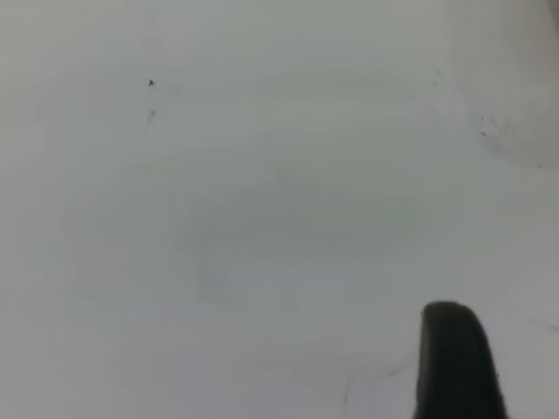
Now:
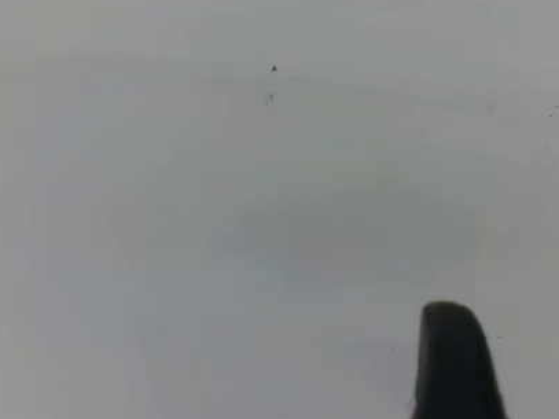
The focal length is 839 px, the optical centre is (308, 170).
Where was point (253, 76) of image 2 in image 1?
[132, 94]
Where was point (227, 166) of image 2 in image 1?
[122, 193]
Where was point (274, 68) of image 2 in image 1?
[152, 81]
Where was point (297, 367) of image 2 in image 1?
[230, 383]
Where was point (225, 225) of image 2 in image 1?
[131, 254]
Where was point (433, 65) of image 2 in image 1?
[311, 51]
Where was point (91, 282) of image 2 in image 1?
[0, 340]
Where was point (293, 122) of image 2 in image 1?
[181, 135]
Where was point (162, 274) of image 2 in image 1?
[74, 317]
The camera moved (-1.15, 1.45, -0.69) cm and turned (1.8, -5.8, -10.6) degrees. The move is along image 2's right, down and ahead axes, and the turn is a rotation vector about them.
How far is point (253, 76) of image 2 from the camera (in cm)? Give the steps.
Match in image 1: (132, 94)
Lens distortion: small
Without the rotation = (132, 94) rotated by (-1.8, 5.8, 10.6) degrees = (233, 99)
Parallax in y = 99 - 76 = 23 px
Pixels from centre = 99 - 170 = -71 px
Depth = (focal length * move down - pixels from centre * move ahead) / parallax = (839 * 1.45 - (-71) * (-0.69)) / 23 = (1216.55 - 48.99) / 23 = 1167.56 / 23 = 50.8 cm
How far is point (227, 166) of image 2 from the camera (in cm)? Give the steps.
Match in image 1: (122, 193)
Lens distortion: small
Without the rotation = (122, 193) rotated by (-1.8, 5.8, 10.6) degrees = (205, 192)
Parallax in y = 192 - 166 = 26 px
Pixels from centre = 192 - 170 = 22 px
Depth = (focal length * move down - pixels from centre * move ahead) / parallax = (839 * 1.45 - 22 * (-0.69)) / 26 = (1216.55 - (-15.18)) / 26 = 1231.73 / 26 = 47.4 cm
